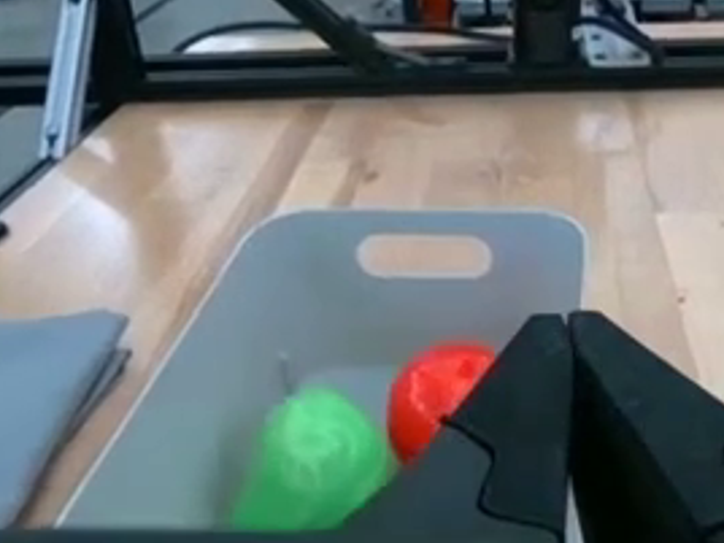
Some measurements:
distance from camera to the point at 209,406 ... 33cm.
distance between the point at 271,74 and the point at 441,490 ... 71cm.
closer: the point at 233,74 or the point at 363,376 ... The point at 363,376.
